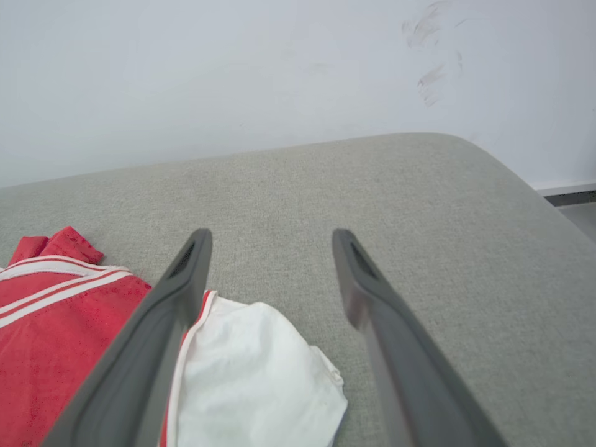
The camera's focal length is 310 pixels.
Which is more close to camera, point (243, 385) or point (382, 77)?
point (243, 385)
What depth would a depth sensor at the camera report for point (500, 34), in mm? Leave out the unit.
546
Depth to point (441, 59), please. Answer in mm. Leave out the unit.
564
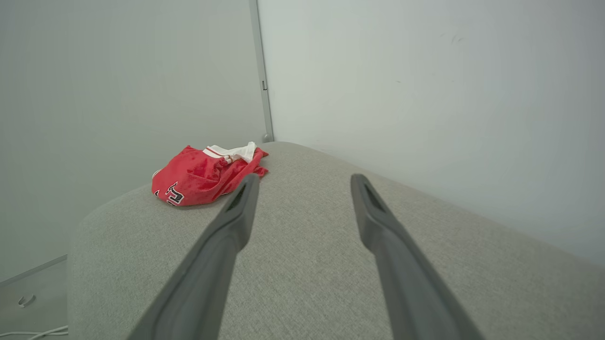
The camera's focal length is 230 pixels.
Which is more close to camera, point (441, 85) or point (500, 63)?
point (500, 63)
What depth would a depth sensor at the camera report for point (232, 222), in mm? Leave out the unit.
78
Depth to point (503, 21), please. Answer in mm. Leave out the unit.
378
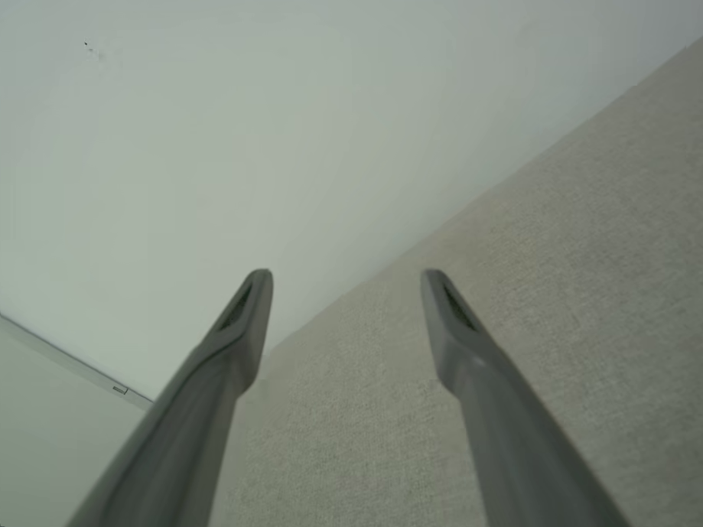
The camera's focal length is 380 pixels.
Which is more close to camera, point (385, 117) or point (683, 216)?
point (683, 216)
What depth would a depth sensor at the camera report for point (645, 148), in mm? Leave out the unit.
280
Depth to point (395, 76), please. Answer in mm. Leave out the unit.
527
